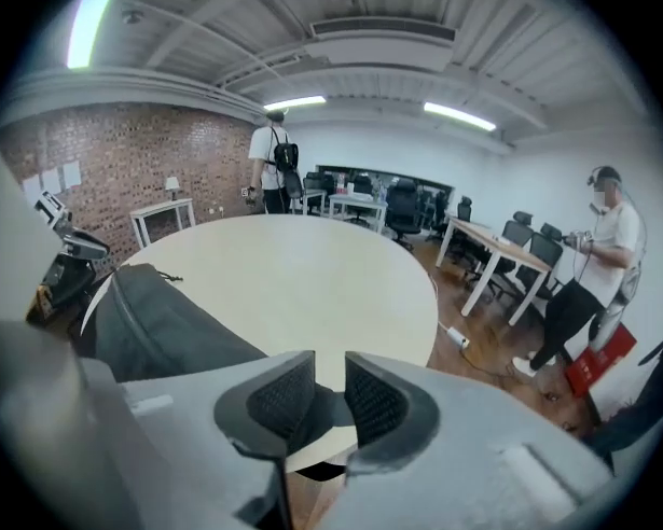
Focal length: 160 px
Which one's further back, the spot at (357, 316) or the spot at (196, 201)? spot at (196, 201)
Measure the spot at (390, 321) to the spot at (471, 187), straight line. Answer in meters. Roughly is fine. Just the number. 4.9
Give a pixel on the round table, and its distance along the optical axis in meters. (308, 275), 0.4 meters
